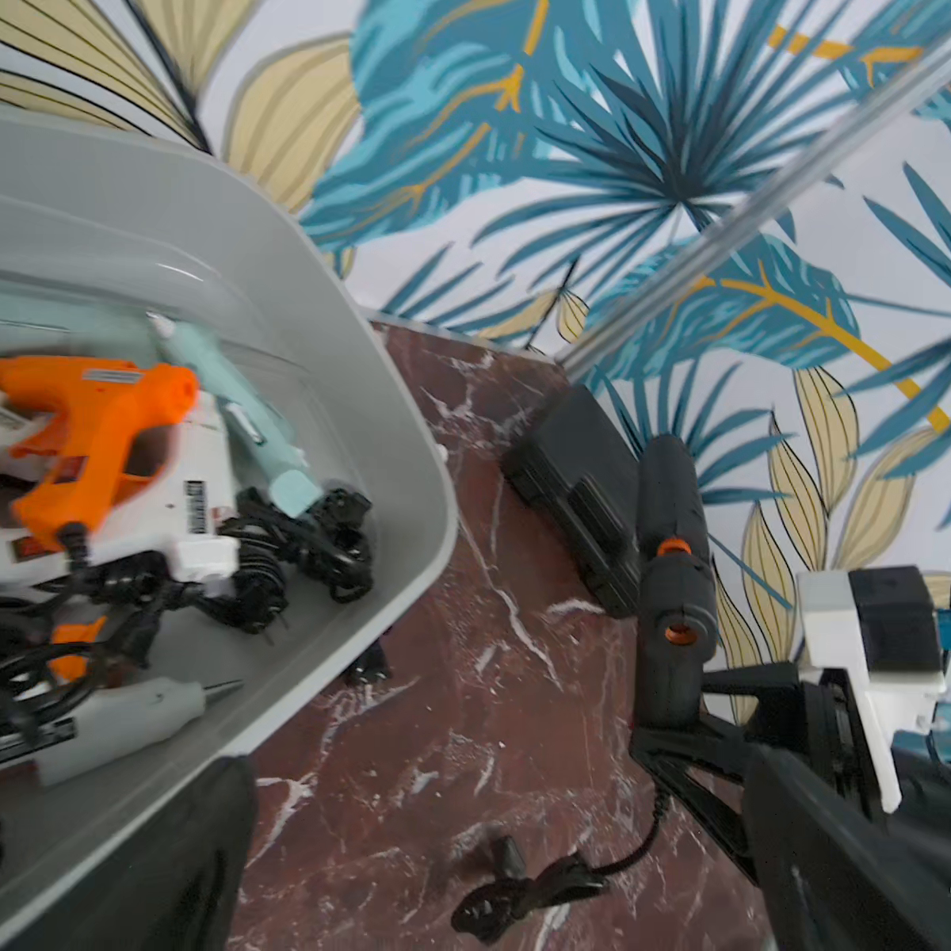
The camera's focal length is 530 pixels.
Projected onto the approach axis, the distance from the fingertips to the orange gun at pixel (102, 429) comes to 17.3 centimetres.
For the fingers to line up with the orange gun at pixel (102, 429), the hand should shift 18.9 centimetres left.
